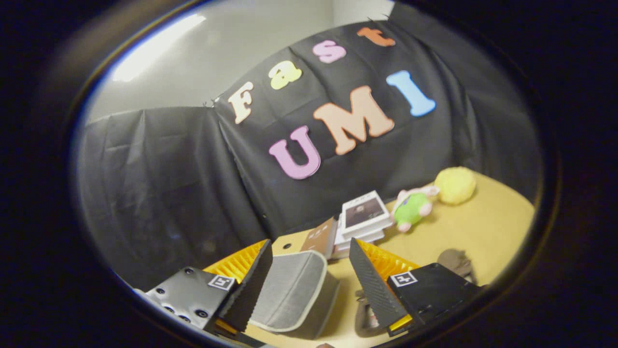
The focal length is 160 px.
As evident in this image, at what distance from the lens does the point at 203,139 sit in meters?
0.951

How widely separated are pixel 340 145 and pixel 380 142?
0.224 m

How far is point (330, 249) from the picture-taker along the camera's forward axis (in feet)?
1.554

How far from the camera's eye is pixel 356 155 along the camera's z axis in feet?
2.761

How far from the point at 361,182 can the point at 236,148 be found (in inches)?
35.83

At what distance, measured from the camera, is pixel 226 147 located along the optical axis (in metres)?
1.069

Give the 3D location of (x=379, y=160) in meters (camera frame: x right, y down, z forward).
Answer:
(0.362, -0.125, 0.805)

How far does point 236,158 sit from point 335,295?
3.643 feet

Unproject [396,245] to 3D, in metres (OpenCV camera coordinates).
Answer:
(0.270, 0.240, 0.419)

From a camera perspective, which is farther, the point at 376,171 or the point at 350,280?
the point at 376,171

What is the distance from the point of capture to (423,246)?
34.3 cm

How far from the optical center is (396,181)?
0.801 m

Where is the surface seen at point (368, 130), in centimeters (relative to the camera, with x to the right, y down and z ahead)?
(30.0, -30.5, 77.8)

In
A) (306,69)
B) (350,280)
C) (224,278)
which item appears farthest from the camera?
(306,69)

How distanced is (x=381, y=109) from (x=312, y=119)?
0.394 m

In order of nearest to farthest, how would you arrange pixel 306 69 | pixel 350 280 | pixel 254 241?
pixel 350 280 < pixel 306 69 < pixel 254 241

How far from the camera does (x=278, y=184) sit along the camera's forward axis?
3.455ft

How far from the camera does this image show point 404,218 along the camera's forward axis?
17.90 inches

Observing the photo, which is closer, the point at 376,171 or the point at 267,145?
the point at 376,171

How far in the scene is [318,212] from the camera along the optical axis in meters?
1.012

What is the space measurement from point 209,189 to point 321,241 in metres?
0.774

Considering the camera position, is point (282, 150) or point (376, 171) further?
point (282, 150)

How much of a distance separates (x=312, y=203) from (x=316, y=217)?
0.121 m
